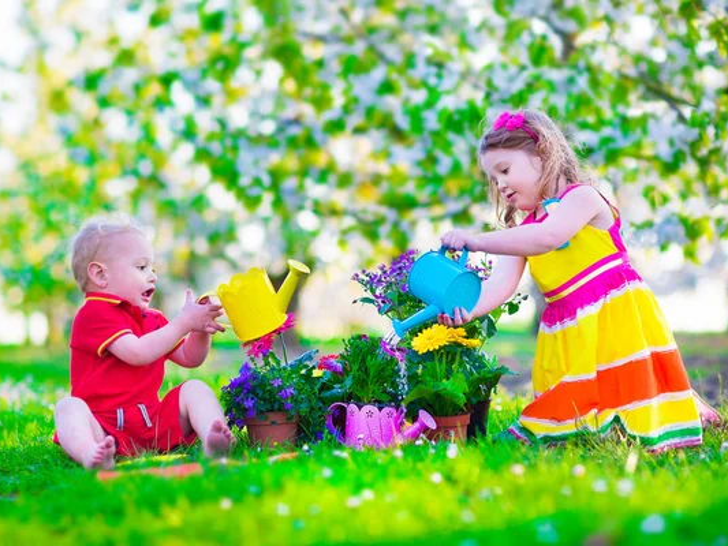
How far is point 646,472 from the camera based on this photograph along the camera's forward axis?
8.01 feet

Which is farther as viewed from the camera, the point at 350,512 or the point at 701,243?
the point at 701,243

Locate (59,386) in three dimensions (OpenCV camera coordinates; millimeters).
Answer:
(-2559, 958, 7279)

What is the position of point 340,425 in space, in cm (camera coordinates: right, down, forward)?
(-9, 59, 334)

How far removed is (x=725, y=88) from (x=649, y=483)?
3.45 m

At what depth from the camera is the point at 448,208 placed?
7.02 meters

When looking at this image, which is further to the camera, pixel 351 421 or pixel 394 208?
pixel 394 208

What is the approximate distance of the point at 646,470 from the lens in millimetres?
2478

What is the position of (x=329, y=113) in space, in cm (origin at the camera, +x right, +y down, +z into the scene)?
(-28, -131, 711)

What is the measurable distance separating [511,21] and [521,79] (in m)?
0.97

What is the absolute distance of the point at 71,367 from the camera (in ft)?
11.0

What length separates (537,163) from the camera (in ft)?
11.0

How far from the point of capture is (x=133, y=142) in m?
9.24

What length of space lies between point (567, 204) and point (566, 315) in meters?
0.44

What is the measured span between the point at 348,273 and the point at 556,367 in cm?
927

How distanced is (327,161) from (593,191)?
16.7 ft

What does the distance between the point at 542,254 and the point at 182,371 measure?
474 cm

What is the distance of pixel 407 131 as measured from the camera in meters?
7.12

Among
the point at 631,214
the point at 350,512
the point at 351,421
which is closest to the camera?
the point at 350,512

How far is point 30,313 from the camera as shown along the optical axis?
20756 mm

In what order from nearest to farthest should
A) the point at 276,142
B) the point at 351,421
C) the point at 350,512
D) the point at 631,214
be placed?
the point at 350,512 < the point at 351,421 < the point at 631,214 < the point at 276,142

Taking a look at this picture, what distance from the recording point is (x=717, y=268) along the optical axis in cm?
1158
